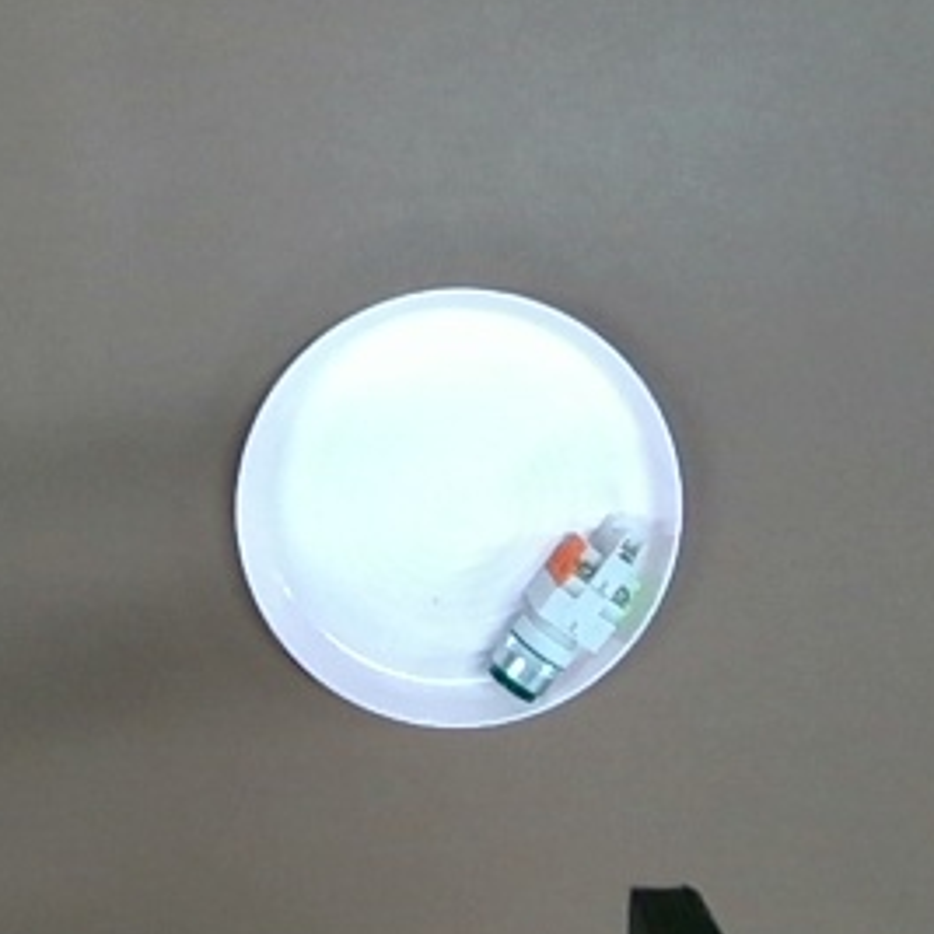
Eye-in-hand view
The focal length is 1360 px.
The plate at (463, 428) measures 18.7 centimeters across.
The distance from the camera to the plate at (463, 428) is 57.1 centimeters.
